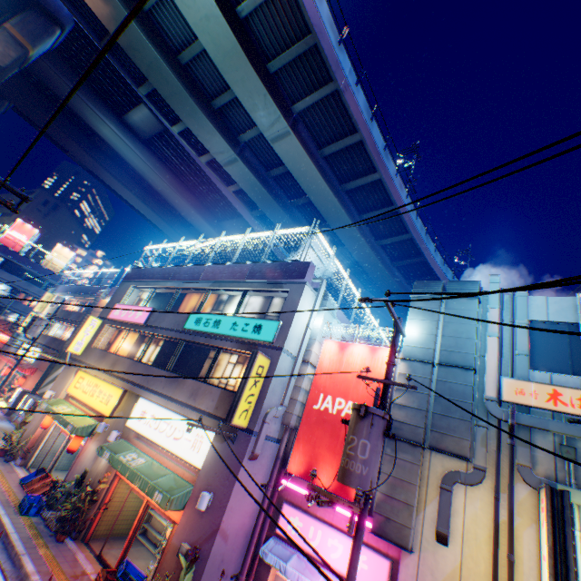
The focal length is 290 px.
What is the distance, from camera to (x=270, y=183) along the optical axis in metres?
25.3

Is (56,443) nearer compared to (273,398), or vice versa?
(273,398)

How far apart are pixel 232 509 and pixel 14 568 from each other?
6996 mm

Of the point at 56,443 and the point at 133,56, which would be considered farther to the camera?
the point at 133,56

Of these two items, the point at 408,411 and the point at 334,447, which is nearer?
the point at 408,411

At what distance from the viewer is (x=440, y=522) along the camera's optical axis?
299 inches

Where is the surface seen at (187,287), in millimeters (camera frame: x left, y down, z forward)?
(5958, -184, 16797)

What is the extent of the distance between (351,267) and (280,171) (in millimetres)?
14177

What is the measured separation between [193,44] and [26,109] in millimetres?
21750

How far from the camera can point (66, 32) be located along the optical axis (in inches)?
811

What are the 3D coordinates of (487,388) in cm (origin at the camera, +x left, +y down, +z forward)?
(-569, 285, 841)

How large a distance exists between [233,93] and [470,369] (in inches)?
829

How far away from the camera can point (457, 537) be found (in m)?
7.39

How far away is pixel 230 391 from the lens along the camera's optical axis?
36.5 feet

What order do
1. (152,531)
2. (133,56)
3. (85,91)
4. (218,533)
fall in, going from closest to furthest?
(218,533)
(152,531)
(133,56)
(85,91)

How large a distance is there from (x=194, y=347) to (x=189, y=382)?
2.41 m

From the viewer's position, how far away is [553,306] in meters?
9.02

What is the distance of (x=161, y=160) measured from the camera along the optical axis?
29.9m

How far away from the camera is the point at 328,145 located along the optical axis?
69.2 feet

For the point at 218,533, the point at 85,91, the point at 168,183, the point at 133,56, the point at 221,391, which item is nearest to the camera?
the point at 218,533

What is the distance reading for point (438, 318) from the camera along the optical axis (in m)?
10.2

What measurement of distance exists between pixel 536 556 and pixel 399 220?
22.6 meters

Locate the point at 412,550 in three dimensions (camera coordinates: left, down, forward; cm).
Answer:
(-318, 678, 757)
